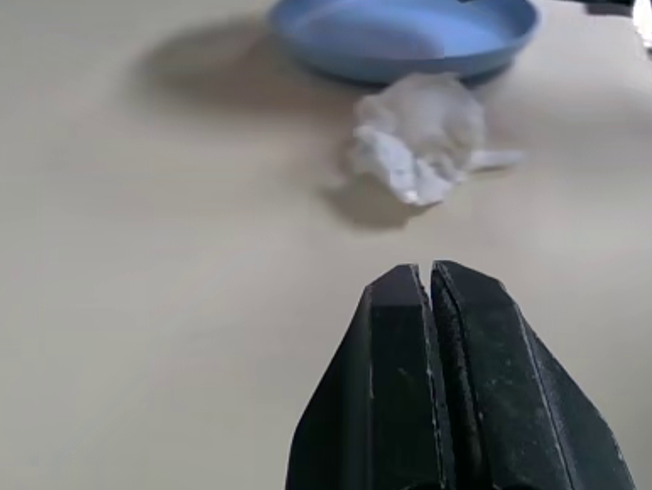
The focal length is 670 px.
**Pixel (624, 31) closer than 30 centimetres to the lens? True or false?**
False

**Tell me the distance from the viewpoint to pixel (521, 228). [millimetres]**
295 millimetres

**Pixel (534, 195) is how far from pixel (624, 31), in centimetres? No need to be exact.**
25 centimetres

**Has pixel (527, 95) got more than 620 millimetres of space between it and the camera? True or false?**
False

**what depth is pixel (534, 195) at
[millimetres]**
316 millimetres

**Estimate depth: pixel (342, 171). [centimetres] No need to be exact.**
34 centimetres

